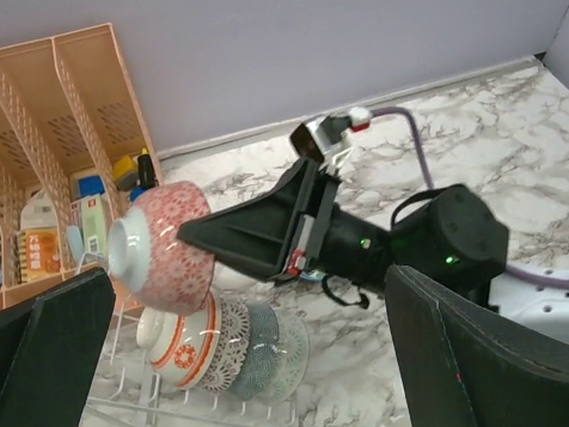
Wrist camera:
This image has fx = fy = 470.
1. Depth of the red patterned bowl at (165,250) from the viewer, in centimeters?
It's 35.3 centimeters away.
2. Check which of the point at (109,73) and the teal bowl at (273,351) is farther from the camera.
The point at (109,73) is the more distant one.
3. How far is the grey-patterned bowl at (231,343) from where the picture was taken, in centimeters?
Close to 48.4 centimeters.
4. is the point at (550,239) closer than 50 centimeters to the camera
Nope
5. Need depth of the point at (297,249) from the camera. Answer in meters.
Around 0.356 meters.
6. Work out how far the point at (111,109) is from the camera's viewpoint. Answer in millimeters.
Depth: 756 millimeters.
